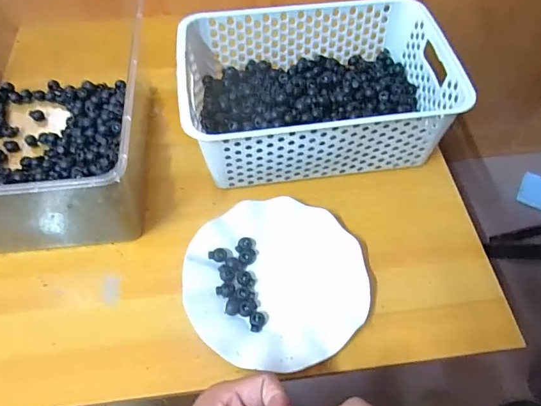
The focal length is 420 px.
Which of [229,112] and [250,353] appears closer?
[250,353]

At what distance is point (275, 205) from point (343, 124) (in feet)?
0.379

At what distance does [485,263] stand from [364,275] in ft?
0.455

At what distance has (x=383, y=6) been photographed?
54.6cm

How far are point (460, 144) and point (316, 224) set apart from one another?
857 mm

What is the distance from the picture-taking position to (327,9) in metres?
0.538

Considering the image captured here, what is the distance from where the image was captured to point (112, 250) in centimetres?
47.6

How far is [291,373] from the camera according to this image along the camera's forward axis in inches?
15.50

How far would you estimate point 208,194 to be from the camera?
1.726ft

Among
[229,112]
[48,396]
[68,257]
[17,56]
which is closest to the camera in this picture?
[48,396]

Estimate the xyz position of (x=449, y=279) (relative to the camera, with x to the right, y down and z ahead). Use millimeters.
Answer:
(191, 82, 451)

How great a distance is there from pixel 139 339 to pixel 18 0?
0.581 meters

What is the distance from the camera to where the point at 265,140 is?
437 mm

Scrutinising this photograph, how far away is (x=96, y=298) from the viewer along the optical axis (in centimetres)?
44.2

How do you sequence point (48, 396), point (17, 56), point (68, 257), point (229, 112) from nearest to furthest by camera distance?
point (48, 396)
point (68, 257)
point (229, 112)
point (17, 56)

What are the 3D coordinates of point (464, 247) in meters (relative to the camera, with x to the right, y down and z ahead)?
(0.214, 0.049, 0.468)

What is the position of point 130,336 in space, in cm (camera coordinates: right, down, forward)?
(-14.0, 13.4, 42.6)

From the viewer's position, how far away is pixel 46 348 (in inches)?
16.36

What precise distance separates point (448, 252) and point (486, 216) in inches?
30.45

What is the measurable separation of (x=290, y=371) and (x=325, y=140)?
0.764 feet

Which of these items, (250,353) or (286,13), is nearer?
(250,353)

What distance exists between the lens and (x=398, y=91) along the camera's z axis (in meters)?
0.540
